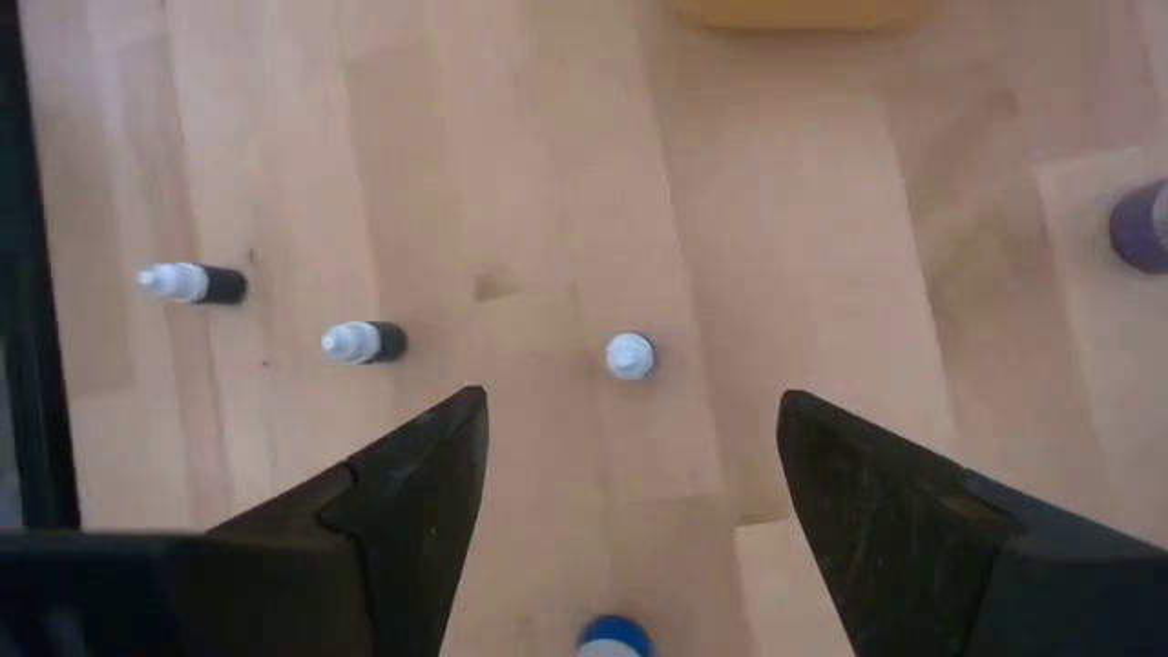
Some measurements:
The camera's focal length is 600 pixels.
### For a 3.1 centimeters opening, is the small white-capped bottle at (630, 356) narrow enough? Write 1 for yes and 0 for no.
1

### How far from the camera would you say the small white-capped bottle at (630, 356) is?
21.6 centimeters

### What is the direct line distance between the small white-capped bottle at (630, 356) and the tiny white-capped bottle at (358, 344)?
11.0 centimeters

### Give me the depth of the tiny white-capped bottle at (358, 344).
23.9 centimeters

